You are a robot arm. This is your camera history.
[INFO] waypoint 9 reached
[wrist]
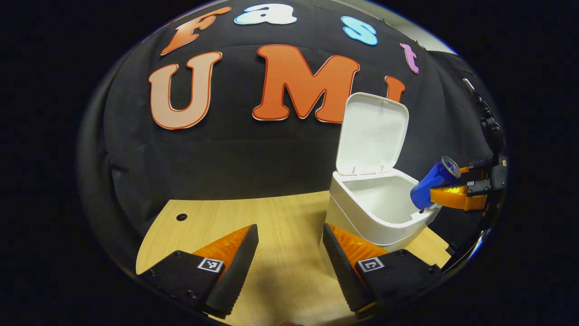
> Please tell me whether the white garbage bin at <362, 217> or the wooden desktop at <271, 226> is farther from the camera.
the wooden desktop
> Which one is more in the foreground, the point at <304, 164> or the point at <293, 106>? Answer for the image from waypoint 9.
the point at <293, 106>
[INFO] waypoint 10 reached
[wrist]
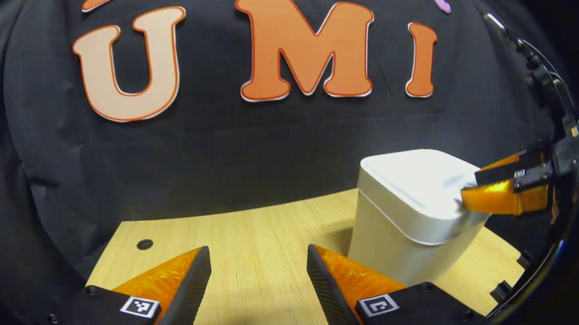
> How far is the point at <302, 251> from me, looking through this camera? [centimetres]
~48.9 centimetres
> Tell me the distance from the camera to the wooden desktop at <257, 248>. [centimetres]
~49.7 centimetres
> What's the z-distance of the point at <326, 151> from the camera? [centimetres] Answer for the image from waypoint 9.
~53.0 centimetres
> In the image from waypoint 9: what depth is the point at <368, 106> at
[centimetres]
~23.1 centimetres
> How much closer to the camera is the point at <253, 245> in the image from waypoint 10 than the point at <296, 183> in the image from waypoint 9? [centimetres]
7.6 centimetres
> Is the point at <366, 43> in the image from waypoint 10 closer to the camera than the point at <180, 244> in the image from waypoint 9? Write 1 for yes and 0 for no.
0
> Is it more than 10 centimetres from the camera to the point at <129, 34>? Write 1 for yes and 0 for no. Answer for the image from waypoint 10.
1
